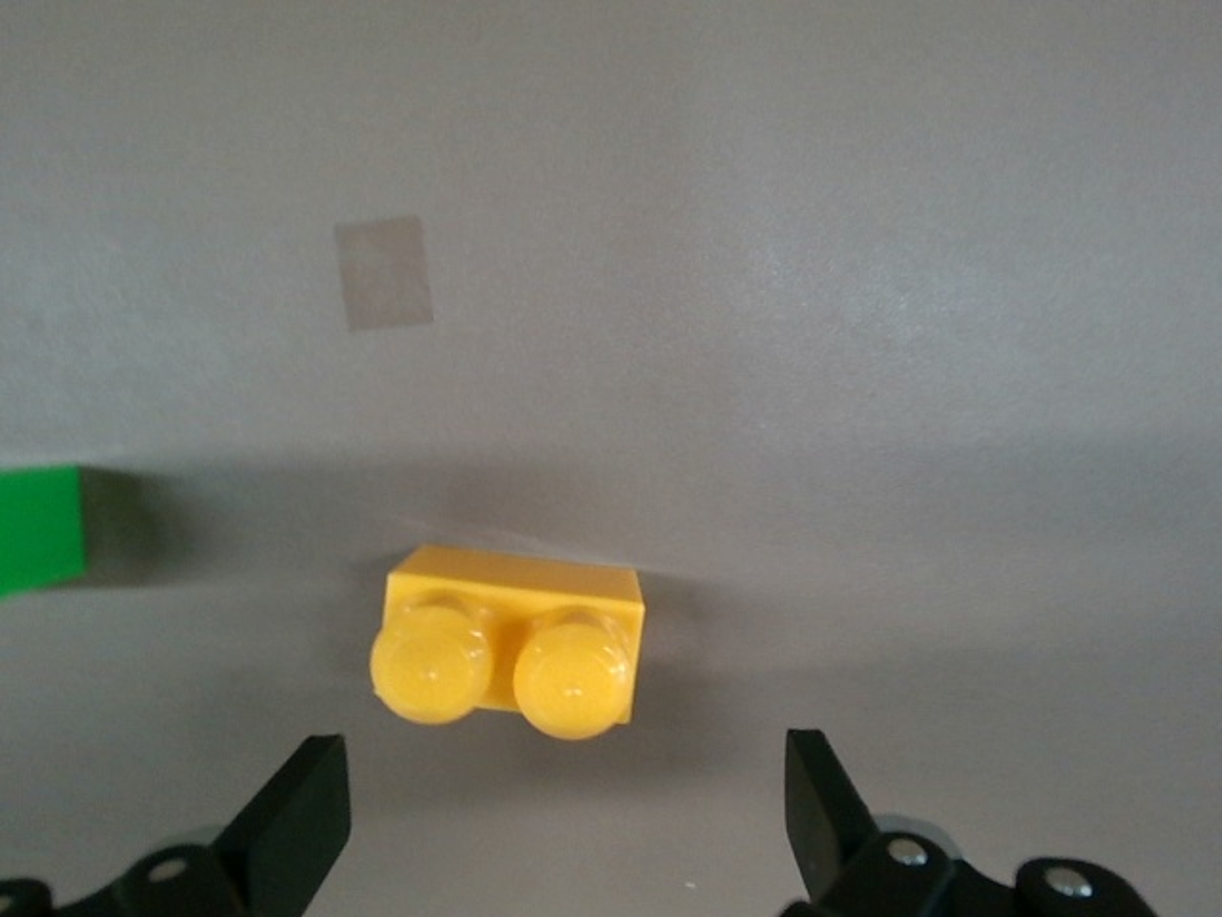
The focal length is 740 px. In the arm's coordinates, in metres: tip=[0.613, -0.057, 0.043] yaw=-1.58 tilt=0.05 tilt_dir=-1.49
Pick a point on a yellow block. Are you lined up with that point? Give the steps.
Yellow block: at (512, 660)
Where the gripper would land: (570, 743)
Offset right in the picture ≈ -0.014 m
Offset up in the picture ≈ 0.015 m
Picture right, in the arm's axes = (cos(yaw), sin(yaw)) = (cos(-1.58), sin(-1.58)) = (-0.009, -1.000)
Picture up, in the arm's axes = (-sin(yaw), cos(yaw)) = (1.000, -0.009)
Move = offset right · picture right + offset up · picture up = -0.014 · (-0.009, -1.000) + 0.015 · (1.000, -0.009) = (0.015, 0.014) m
Target = tip + move = (0.613, -0.057) + (0.015, 0.014) = (0.628, -0.043) m
Distance to move = √(0.015² + 0.014²) = 0.021 m
Lined up (within 0.02 m)? 0.021 ≥ 0.02, so no
